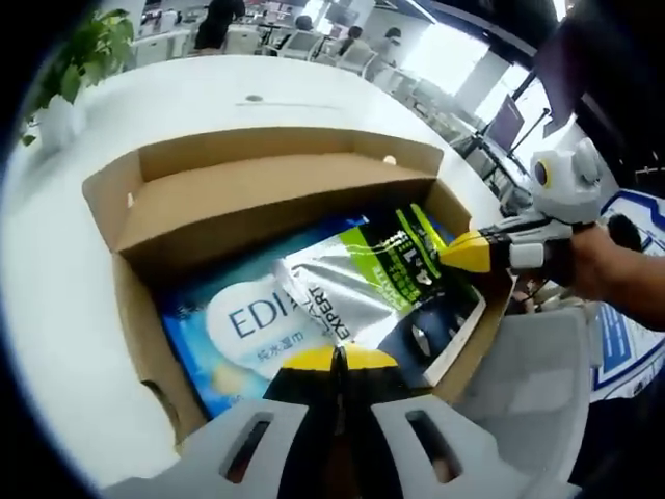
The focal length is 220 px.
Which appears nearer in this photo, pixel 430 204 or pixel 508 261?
pixel 508 261

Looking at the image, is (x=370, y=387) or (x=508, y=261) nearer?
(x=370, y=387)

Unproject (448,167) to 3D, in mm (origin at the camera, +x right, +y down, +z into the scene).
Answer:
(305, -227, 537)

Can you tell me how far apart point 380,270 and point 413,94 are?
4.999m

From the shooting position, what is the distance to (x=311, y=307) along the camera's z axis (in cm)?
12.9

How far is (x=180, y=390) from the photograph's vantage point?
0.074 metres

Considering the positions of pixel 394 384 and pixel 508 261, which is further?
pixel 508 261

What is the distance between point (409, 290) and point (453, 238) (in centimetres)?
11.2

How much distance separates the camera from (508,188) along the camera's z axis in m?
1.585

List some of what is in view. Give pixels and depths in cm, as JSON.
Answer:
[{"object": "shoe box", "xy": [259, 204], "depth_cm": 11.2}, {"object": "broad white table", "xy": [313, 89], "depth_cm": 49.8}]

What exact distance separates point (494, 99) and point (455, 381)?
5.275 meters

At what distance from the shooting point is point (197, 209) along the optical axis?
0.101m

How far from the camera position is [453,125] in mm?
1934

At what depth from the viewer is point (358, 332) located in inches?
5.03

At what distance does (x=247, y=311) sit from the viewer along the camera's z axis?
127mm

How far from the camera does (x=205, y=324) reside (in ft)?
0.375

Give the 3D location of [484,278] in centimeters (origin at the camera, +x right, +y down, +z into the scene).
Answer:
(15.9, 3.3, 20.2)

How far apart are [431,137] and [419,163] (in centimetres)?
54.1
